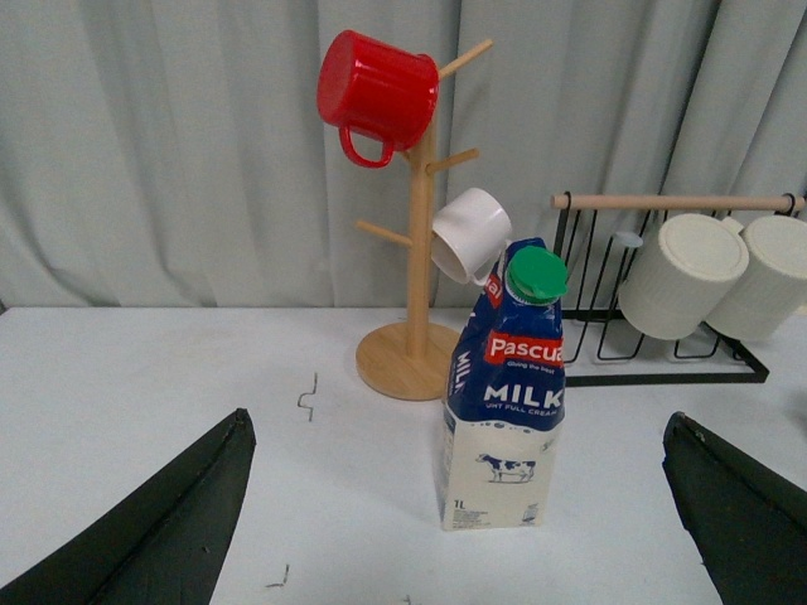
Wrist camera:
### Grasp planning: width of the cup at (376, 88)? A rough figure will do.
Probably around 9 cm.

